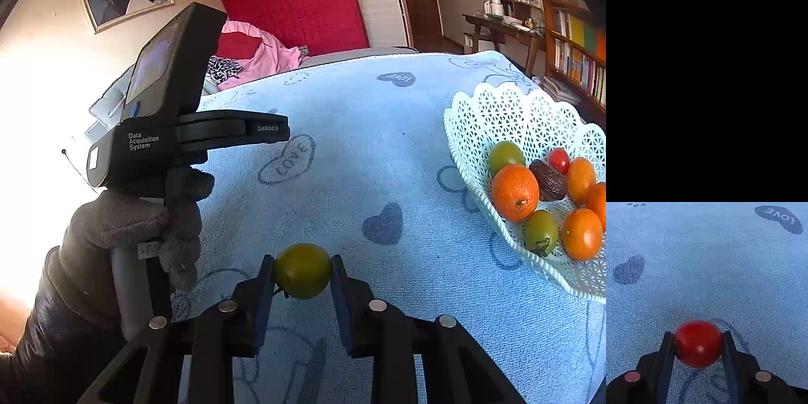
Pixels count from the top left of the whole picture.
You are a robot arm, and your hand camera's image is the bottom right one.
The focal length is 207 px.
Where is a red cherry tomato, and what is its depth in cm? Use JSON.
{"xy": [698, 343], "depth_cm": 10.8}
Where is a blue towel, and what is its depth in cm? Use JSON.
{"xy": [666, 264], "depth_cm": 19.8}
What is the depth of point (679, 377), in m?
0.133
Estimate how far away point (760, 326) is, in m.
0.162
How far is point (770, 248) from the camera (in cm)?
22.3
